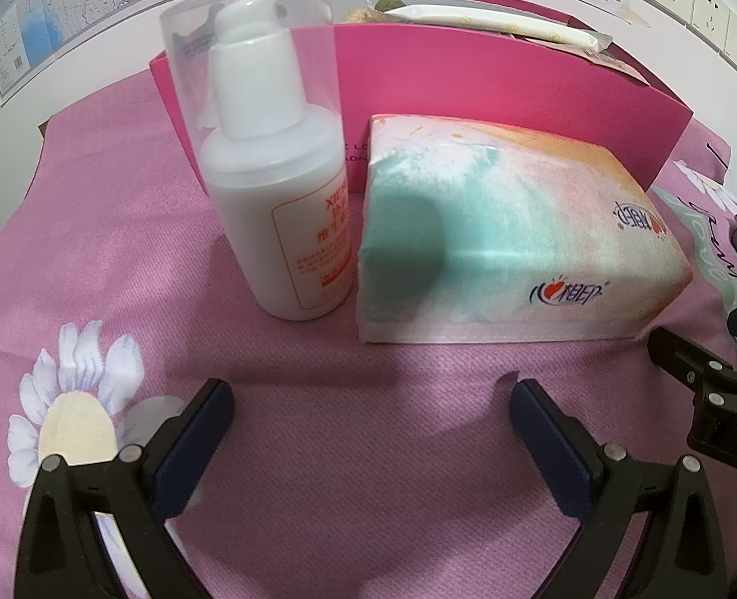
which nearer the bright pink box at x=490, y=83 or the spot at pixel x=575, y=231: the spot at pixel x=575, y=231
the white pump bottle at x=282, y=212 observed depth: 82 millimeters
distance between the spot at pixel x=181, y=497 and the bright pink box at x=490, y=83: 176 millimeters
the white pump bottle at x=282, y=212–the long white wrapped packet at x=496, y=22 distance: 131 millimeters
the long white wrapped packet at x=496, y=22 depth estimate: 100 millimeters
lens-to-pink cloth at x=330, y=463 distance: 96 millimeters
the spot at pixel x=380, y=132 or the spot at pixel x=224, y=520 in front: the spot at pixel x=224, y=520
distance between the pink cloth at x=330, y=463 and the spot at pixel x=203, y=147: 101 millimeters
